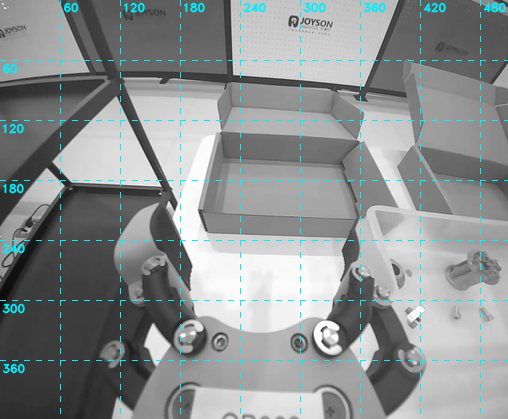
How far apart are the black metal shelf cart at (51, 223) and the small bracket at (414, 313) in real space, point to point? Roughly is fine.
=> About 37 in
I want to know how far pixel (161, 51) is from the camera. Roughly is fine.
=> About 64 in
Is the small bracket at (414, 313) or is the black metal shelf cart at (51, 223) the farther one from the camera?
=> The black metal shelf cart
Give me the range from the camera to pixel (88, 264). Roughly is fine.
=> About 20 in
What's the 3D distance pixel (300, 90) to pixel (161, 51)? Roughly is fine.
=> About 71 in
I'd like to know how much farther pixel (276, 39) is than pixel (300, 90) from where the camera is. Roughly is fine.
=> About 40 in
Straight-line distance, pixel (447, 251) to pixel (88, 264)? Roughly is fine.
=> About 33 in
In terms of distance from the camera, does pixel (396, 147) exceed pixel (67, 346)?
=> Yes
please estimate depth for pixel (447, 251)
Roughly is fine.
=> About 13 in
